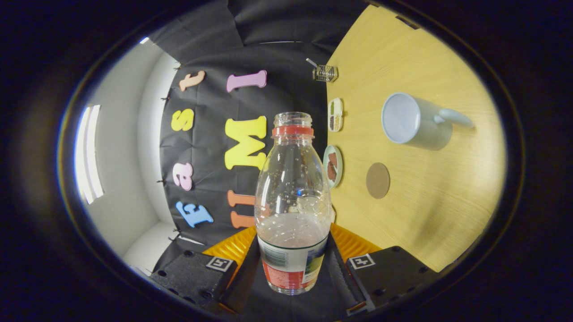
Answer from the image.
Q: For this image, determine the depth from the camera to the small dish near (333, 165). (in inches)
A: Its depth is about 24.5 inches.
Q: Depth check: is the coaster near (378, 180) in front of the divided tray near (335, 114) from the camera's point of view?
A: Yes.
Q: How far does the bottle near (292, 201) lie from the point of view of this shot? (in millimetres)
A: Roughly 95 millimetres from the viewpoint.
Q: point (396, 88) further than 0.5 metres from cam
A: No.
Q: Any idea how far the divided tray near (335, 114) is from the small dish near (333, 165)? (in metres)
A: ~0.277 metres
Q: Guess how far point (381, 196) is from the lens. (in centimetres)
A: Looks like 30.4 centimetres.
